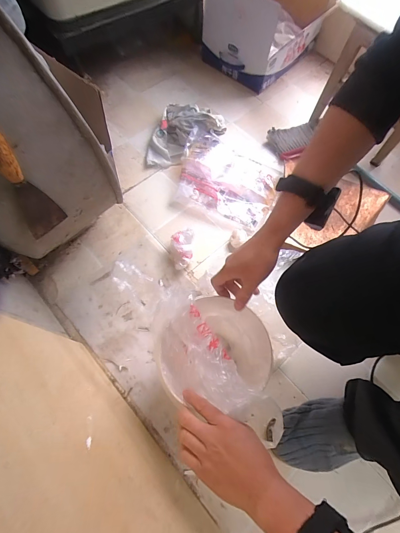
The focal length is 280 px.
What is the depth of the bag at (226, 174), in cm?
77.7
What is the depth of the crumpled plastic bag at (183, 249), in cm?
69.2
